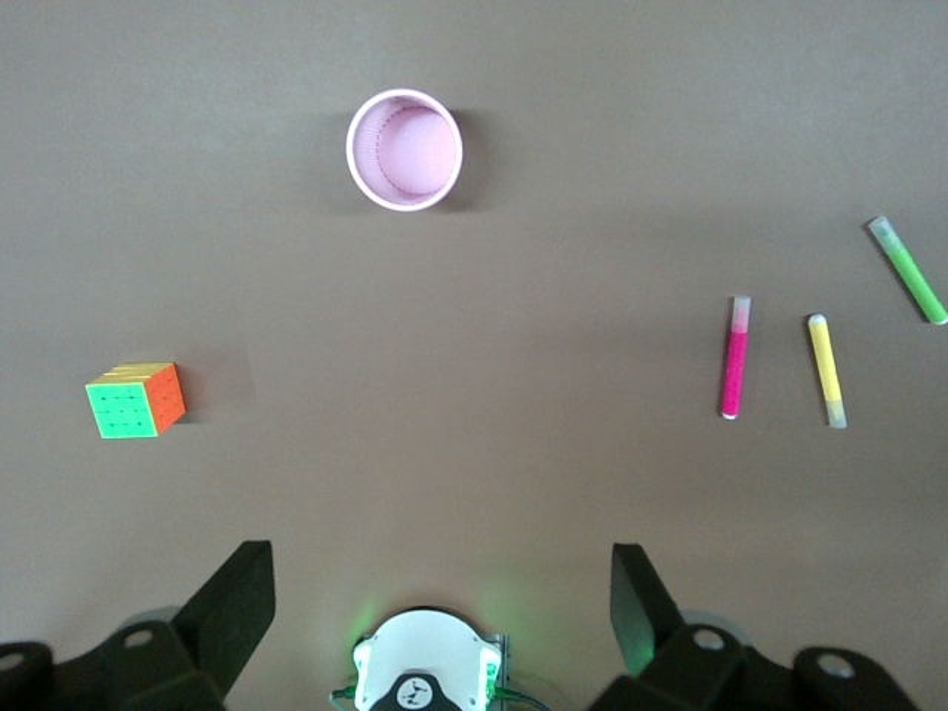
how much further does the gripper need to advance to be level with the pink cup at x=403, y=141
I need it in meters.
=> About 0.38 m along the axis.
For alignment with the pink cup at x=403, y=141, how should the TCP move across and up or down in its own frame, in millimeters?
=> The gripper should go 58 mm to the left and 230 mm up.
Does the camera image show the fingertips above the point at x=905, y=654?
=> Yes.
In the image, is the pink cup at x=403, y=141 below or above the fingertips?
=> The pink cup at x=403, y=141 appears above the fingertips in the image.
